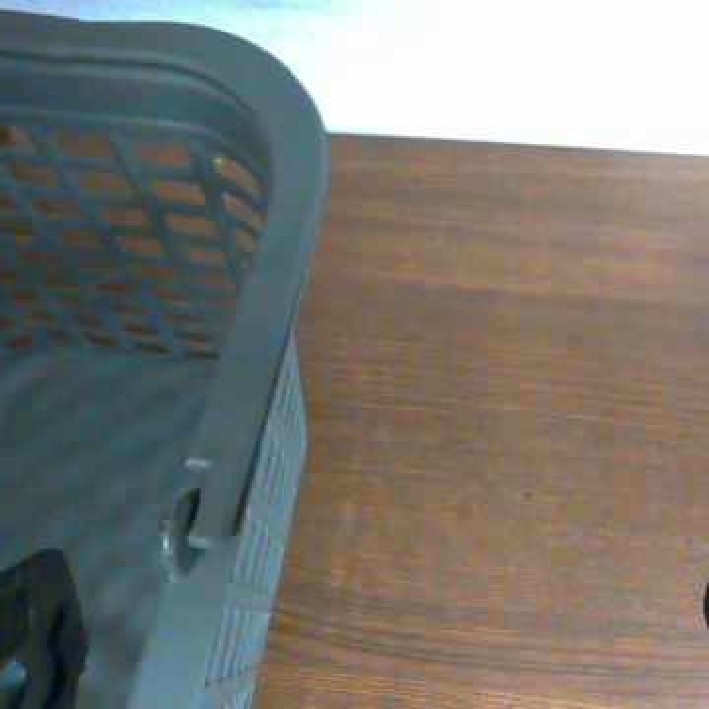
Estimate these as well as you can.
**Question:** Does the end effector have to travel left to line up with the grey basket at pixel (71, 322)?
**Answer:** yes

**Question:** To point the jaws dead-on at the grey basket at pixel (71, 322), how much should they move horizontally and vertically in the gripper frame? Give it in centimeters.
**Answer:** 22.1cm to the left / 9.7cm down

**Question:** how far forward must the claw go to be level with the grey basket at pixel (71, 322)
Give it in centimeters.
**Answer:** 32.8cm

